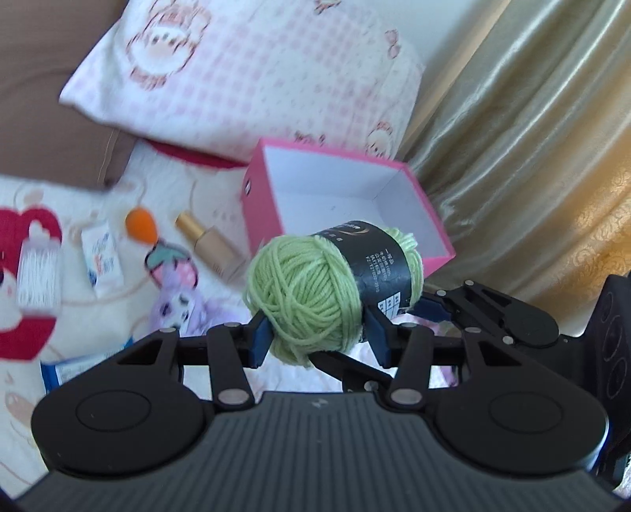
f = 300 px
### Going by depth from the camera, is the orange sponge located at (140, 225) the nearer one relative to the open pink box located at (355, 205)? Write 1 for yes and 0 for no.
1

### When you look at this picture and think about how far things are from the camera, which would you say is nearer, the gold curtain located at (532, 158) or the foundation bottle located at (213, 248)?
The foundation bottle

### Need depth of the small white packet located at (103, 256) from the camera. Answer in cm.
About 27.9 cm

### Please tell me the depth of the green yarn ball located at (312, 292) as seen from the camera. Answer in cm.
About 14.4 cm

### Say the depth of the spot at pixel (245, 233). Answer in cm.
About 41.7 cm

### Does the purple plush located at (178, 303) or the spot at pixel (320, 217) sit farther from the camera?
The spot at pixel (320, 217)

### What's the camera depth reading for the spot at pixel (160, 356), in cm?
About 7.3 cm

